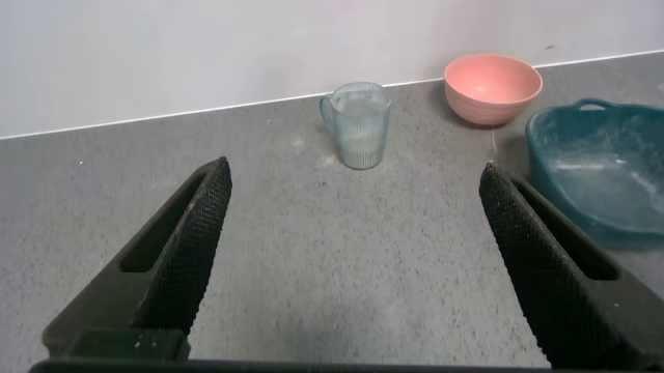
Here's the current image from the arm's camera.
Q1. I want to know how far the bowl at <492, 81> is from the camera.
A1. approximately 0.577 metres

Q2. Check whether the width of the bowl at <492, 81> is under 0.1 metres. (Y/N)
A2. N

Q3. Edge to edge, how wide is the cup?
A3. approximately 0.084 metres

